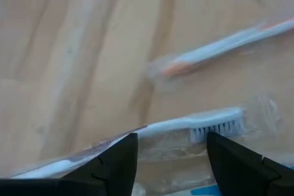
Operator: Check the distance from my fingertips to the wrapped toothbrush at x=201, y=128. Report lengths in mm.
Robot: 18 millimetres
